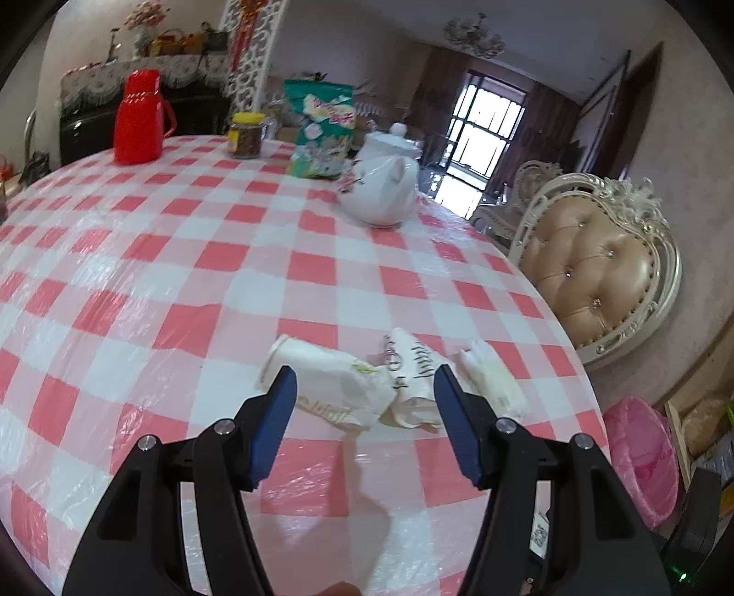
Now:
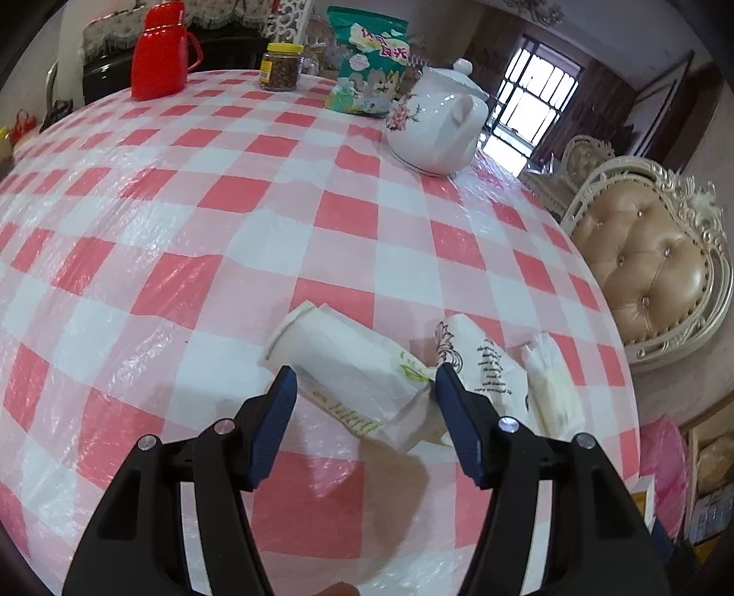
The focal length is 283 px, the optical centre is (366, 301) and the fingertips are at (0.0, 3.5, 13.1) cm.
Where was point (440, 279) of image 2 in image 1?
[389, 310]
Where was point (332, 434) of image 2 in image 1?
[314, 425]
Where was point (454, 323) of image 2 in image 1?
[394, 334]
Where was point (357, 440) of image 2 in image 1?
[333, 428]
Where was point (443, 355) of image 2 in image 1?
[388, 357]
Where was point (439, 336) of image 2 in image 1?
[385, 346]
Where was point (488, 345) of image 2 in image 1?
[419, 346]
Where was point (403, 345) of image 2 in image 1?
[361, 358]
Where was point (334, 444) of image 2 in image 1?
[316, 431]
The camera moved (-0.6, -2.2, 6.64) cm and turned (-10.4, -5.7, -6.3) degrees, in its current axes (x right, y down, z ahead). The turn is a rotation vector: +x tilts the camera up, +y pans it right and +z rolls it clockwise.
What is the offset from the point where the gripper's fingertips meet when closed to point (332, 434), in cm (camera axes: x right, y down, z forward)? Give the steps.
Same point in image 1: (314, 425)
Lens distortion: small
Without the rotation = (314, 425) rotated by (10.4, 5.7, 6.3) degrees = (335, 362)
Shift in y = 362 - 434 = -72 px
Pixels from centre = 362 - 301 = 61 px
Depth = (focal length * move down - pixels from centre * move ahead) / shift = (283 * (-2.2) - 61 * 6.64) / (-72) = (-622.6 - 405.04) / (-72) = -1027.64 / (-72) = 14.3 cm
Right of the camera ~ -1.8 cm
Down from the camera ~ 7.3 cm
From the fingertips = (right, down, depth) - fingertips = (-1.8, 7.3, 14.3) - (0.0, 3.5, 13.1) = (-1.8, 3.8, 1.2) cm
Between the fingers? no
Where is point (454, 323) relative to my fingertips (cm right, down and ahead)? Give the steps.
Same point in image 1: (394, 334)
Lens distortion: small
Without the rotation = (394, 334) rotated by (10.4, 5.7, 6.3) degrees = (422, 287)
Shift in y = 287 - 323 = -36 px
Pixels from centre = 287 - 301 = -14 px
Depth = (focal length * move down - pixels from centre * move ahead) / shift = (283 * (-2.2) - (-14) * 6.64) / (-36) = (-622.6 - (-92.96)) / (-36) = -529.64 / (-36) = 14.7 cm
Right of the camera ~ 4.8 cm
Down from the camera ~ 1.2 cm
From the fingertips = (right, down, depth) - fingertips = (4.8, 1.2, 14.7) - (0.0, 3.5, 13.1) = (4.8, -2.3, 1.6) cm
Between the fingers? no
